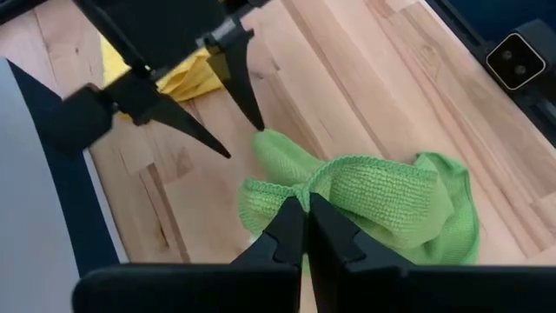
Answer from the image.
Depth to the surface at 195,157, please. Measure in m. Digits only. 0.316
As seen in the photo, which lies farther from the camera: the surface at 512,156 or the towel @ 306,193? surface at 512,156
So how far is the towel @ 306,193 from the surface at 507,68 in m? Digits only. 0.282
